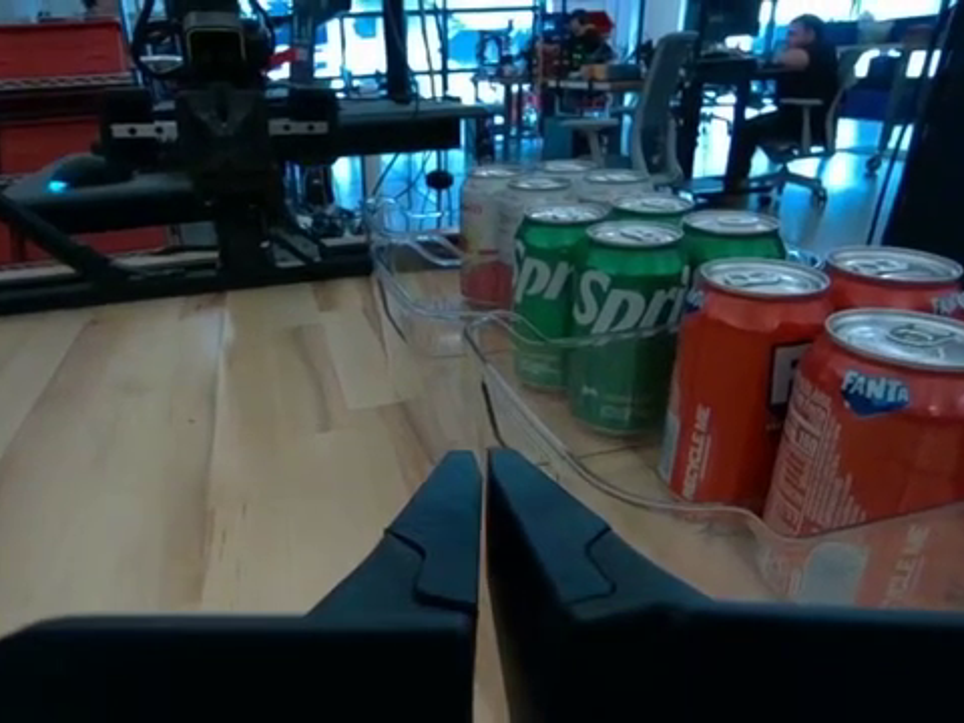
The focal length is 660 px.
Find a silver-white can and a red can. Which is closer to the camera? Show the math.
Silver-white can: pixel (487, 179), depth ~ 58.1 cm
Red can: pixel (898, 422), depth ~ 22.7 cm
Compare the depths: 22.7 < 58.1
Closer to the camera: red can
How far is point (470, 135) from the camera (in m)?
1.11
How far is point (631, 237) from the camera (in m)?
0.37
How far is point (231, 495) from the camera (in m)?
0.38
